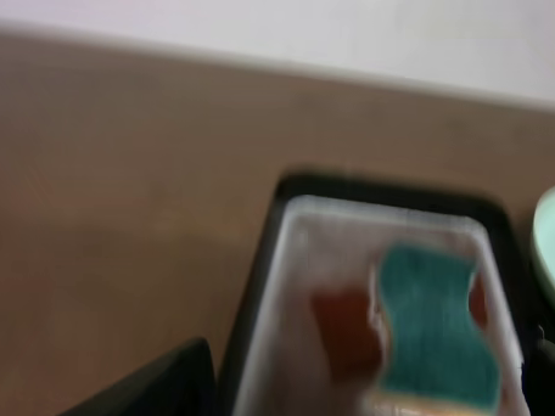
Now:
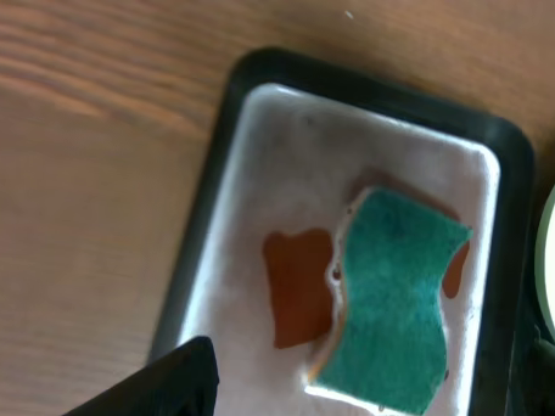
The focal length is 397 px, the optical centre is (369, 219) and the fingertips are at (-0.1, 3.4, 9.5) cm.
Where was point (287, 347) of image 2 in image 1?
[344, 381]
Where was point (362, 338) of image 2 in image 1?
[412, 349]
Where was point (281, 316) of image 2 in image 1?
[333, 355]
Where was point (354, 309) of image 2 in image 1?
[399, 327]
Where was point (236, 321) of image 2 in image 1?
[293, 365]
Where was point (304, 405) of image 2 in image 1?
out of view
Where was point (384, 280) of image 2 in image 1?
[418, 300]
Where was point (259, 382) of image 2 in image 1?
out of view
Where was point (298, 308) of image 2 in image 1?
[348, 345]
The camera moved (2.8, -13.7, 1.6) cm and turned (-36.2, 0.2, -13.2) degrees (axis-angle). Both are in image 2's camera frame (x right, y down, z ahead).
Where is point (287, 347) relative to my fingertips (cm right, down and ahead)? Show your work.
Same point in image 1: (344, 381)
Lens distortion: small
Corrected for the turn = (344, 381) rotated by (36.2, -0.2, 13.2) degrees = (338, 112)
Disparity in y = 112 − 347 = -235 px
Pixels from centre = 112 − 219 = -107 px
Depth = (focal length × move down − pixels from centre × move ahead) / disparity = (397 × (-13.7) − (-107) × 1.6) / (-235) = (-5438.9 − (-171.2)) / (-235) = -5267.7 / (-235) = 22.4 cm
Right of the camera = (x − centre x) × depth / focal length = (287 − 369) × 22.4 / 397 = -4.6 cm
Down from the camera = (y − centre y) × depth / focal length = (347 − 219) × 22.4 / 397 = 7.2 cm
Offset = (right, down, depth) − fingertips = (-4.6, 7.2, 22.4) − (-0.1, 3.4, 9.5) = (-4.5, 3.8, 12.9) cm
If I closed now, would that point be between the fingertips? no
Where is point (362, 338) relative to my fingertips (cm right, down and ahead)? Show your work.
Same point in image 1: (412, 349)
Lens distortion: small
Corrected for the turn = (412, 349) rotated by (36.2, -0.2, 13.2) degrees = (409, 98)
Disparity in y = 98 − 338 = -240 px
Pixels from centre = 98 − 219 = -121 px
Depth = (focal length × move down − pixels from centre × move ahead) / disparity = (397 × (-13.7) − (-121) × 1.6) / (-240) = (-5438.9 − (-193.6)) / (-240) = -5245.3 / (-240) = 21.9 cm
Right of the camera = (x − centre x) × depth / focal length = (362 − 369) × 21.9 / 397 = -0.4 cm
Down from the camera = (y − centre y) × depth / focal length = (338 − 219) × 21.9 / 397 = 6.6 cm
Offset = (right, down, depth) − fingertips = (-0.4, 6.6, 21.9) − (-0.1, 3.4, 9.5) = (-0.3, 3.2, 12.4) cm
If I closed now, would that point be between the fingertips? no
